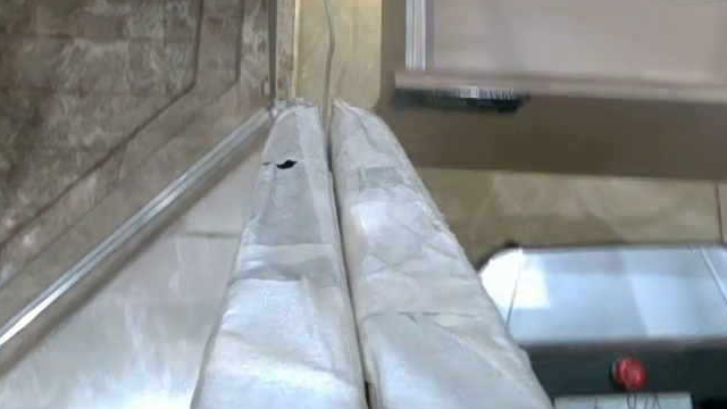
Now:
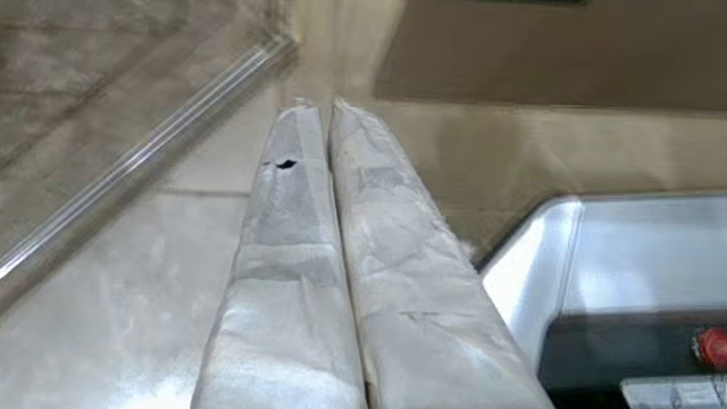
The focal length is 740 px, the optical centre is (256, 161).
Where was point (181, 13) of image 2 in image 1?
[192, 76]
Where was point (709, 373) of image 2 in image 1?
[624, 392]
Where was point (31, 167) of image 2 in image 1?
[65, 212]
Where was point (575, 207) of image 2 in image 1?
[519, 257]
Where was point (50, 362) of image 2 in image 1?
[83, 381]
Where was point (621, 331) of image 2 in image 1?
[553, 358]
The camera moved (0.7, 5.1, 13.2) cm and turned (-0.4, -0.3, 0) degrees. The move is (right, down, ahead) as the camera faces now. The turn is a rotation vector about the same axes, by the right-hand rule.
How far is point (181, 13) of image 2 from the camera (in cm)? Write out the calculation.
In image 1: (192, 76)
Lens distortion: small
Corrected for the turn = (192, 76) rotated by (0.4, 0.3, 0) degrees = (196, 71)
Disparity in y = 71 - 13 = 58 px
Pixels from centre = 71 - 161 = -90 px
Depth = (focal length × move down - pixels from centre × move ahead) / disparity = (740 × 5.1 - (-90) × 13.2) / 58 = (3774 - (-1188)) / 58 = 4962 / 58 = 85.6 cm
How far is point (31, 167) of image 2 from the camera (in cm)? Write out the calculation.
In image 1: (65, 212)
Lens distortion: small
Corrected for the turn = (65, 212) rotated by (0.4, 0.3, 0) degrees = (69, 207)
Disparity in y = 207 - 167 = 40 px
Pixels from centre = 207 - 161 = 46 px
Depth = (focal length × move down - pixels from centre × move ahead) / disparity = (740 × 5.1 - 46 × 13.2) / 40 = (3774 - 607.2) / 40 = 3166.8 / 40 = 79.2 cm
